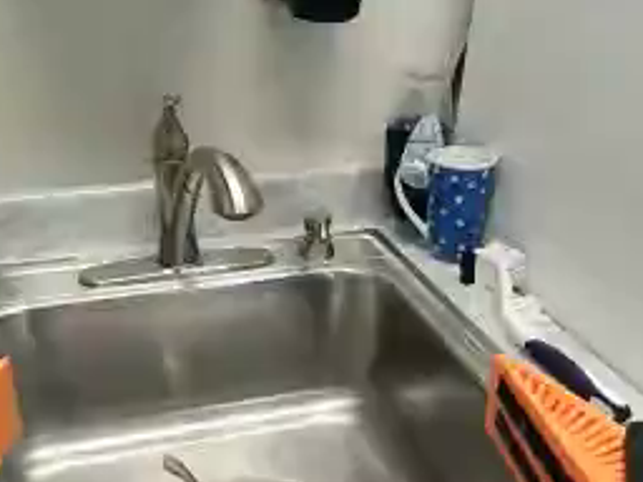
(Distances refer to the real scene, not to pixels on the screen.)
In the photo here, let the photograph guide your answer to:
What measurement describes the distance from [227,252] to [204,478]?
0.974ft

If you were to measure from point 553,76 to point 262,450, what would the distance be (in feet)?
1.884

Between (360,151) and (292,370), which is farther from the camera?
(360,151)

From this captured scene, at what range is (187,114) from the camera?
81.9cm

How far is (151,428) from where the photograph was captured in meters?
0.778

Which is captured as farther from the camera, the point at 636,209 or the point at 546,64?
the point at 546,64

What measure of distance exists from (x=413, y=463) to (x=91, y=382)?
16.36 inches

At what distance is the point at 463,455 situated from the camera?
0.641 m

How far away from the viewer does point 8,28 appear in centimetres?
69.2

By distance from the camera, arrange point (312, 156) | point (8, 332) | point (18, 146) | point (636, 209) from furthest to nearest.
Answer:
point (312, 156) > point (18, 146) > point (8, 332) > point (636, 209)

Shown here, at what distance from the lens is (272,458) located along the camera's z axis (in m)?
0.777

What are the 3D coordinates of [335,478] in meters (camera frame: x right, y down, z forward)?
(0.014, 0.300, 0.761)

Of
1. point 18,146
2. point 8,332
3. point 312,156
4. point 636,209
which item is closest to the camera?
point 636,209

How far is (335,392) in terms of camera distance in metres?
0.851

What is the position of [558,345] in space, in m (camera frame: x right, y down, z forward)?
(0.251, 0.113, 0.680)

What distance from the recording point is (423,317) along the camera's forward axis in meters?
0.727

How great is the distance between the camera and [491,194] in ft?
2.676

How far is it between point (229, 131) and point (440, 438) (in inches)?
19.17

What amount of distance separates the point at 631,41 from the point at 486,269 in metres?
0.305

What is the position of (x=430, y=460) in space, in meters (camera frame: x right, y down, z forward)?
(0.123, 0.255, 0.713)

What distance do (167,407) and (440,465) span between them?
355 mm

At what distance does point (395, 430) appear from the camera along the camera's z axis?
0.784m

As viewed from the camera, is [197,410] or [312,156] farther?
[312,156]
